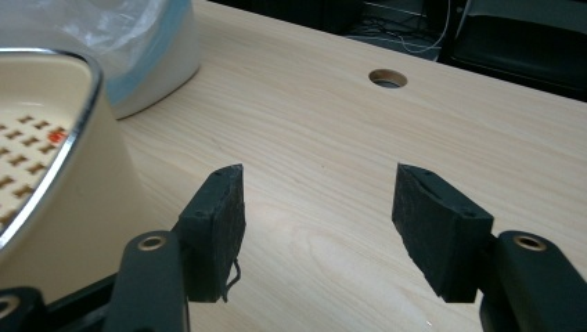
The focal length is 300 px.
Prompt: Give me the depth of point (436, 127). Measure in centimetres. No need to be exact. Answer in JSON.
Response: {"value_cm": 32}

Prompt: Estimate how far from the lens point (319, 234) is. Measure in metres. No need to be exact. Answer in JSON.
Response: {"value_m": 0.23}

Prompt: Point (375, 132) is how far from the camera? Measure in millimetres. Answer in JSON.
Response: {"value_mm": 311}

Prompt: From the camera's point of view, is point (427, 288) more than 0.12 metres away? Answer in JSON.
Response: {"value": true}

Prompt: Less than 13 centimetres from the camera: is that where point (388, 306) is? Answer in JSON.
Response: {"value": false}

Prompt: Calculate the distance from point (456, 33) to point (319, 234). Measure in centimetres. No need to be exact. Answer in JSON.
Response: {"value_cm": 104}

